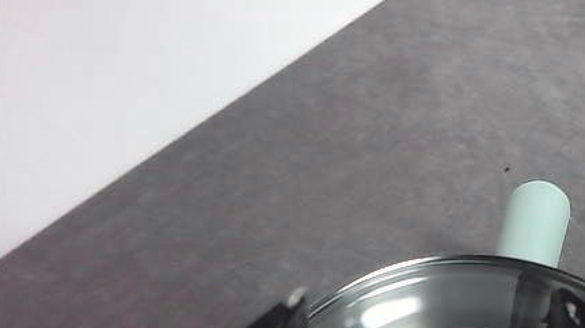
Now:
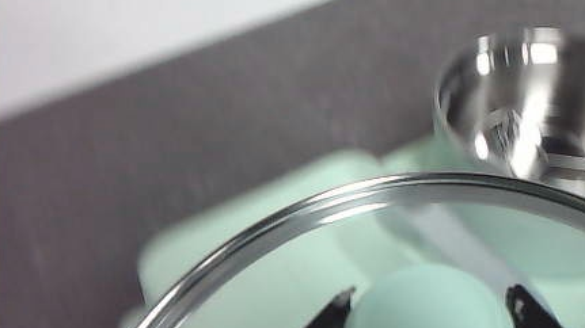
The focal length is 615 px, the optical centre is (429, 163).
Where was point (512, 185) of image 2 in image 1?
moved
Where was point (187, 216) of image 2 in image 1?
out of view
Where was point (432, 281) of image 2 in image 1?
moved
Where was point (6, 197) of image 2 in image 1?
out of view
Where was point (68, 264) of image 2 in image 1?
out of view
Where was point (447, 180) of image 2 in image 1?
moved
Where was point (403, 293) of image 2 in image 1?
moved
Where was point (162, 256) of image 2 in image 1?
out of view
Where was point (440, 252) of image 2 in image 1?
out of view
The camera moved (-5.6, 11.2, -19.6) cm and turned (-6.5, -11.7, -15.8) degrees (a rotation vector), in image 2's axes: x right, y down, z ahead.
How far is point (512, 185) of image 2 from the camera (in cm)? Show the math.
Match in image 1: it moved, so can't triangulate
Depth ≈ 18.0 cm
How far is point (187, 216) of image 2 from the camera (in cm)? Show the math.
Match in image 1: out of view, so can't triangulate
Depth ≈ 49.5 cm
